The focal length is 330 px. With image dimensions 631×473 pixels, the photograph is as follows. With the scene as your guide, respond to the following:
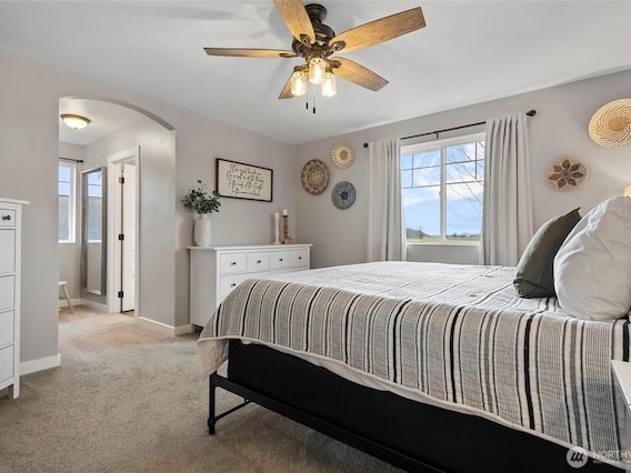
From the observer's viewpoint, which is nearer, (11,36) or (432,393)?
(432,393)

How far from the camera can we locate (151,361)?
2699 millimetres

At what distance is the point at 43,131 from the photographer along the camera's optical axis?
8.42 ft

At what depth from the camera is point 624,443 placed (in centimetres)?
82

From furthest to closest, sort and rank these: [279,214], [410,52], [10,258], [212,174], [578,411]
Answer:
[279,214]
[212,174]
[410,52]
[10,258]
[578,411]

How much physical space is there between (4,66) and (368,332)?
3149 mm

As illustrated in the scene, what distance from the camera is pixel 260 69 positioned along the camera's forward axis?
8.81 ft

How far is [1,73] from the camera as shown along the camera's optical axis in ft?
7.77

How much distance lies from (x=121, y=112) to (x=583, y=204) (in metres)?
4.67

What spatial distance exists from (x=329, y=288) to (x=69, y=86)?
2.82m

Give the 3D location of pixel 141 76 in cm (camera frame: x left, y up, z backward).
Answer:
(148, 137, -279)

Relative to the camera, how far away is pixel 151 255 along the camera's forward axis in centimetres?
370

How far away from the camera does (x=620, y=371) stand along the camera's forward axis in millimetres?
740

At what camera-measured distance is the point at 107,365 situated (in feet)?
8.52

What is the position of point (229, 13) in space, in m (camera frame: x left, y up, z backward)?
(0.52, 1.35, -2.00)

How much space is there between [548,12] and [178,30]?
232 centimetres

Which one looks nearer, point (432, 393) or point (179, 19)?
point (432, 393)

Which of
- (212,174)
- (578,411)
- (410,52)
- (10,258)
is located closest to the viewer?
(578,411)

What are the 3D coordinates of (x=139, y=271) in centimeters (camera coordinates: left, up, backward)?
(205, -41, -382)

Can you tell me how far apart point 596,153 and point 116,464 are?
3933 millimetres

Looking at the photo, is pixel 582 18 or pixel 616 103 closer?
pixel 582 18

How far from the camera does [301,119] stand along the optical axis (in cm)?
385

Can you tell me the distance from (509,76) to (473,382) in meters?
2.78
